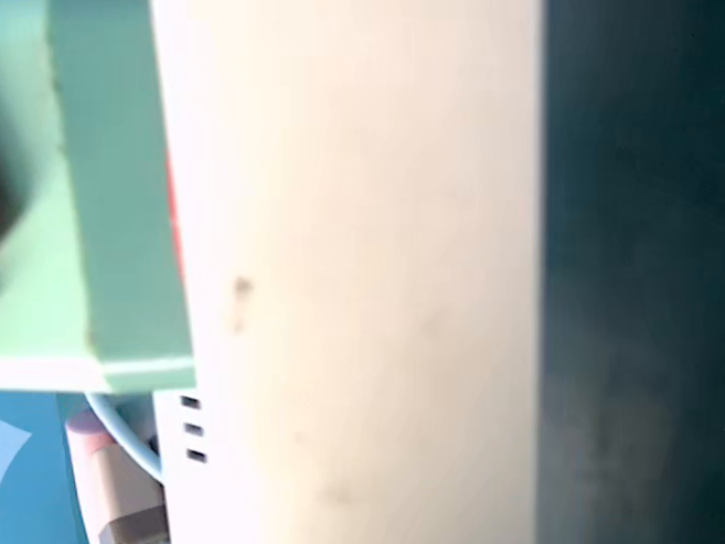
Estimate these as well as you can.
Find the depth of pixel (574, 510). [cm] ~11.5 cm.
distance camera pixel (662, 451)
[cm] ~10.0 cm.
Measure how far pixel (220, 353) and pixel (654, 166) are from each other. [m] ~0.067 m.
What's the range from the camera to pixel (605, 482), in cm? ~10.9 cm.
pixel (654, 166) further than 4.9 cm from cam Yep.
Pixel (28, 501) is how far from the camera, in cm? ~63.3 cm.
